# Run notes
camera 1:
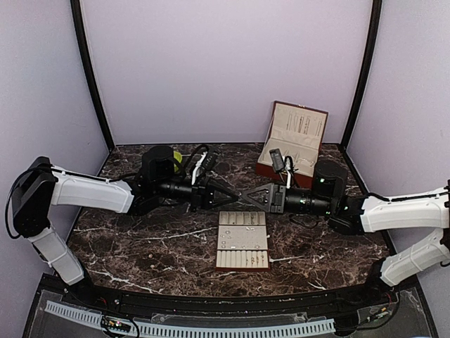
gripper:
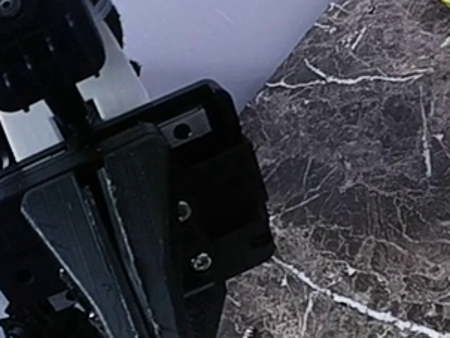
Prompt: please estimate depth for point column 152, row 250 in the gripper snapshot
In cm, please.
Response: 13

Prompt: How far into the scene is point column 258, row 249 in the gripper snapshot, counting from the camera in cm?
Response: 18

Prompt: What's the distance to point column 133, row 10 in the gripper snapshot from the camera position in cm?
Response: 68

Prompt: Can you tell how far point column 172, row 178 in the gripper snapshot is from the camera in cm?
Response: 14

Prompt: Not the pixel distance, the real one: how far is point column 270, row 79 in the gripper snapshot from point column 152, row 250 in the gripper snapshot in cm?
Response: 62

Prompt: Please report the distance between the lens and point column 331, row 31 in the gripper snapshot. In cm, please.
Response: 68

